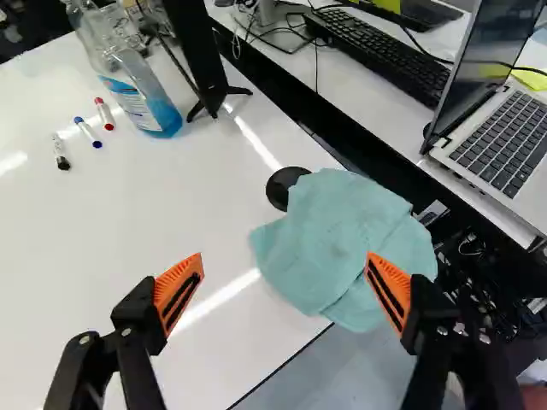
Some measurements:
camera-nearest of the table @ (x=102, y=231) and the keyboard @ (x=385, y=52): the table
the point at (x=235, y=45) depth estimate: 586 mm
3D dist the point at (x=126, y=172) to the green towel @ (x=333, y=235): 386 mm
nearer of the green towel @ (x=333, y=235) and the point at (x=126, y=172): the green towel @ (x=333, y=235)
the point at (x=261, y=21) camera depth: 551 mm
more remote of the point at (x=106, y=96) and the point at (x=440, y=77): the point at (x=106, y=96)
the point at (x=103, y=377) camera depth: 103 mm
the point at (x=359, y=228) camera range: 250 mm
